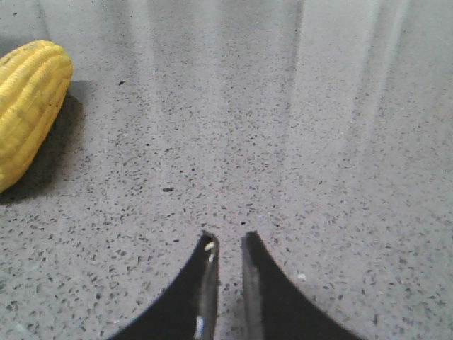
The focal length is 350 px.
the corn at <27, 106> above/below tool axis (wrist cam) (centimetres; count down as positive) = -3.1
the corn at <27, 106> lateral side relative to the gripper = left
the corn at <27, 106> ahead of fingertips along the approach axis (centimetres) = 10.0
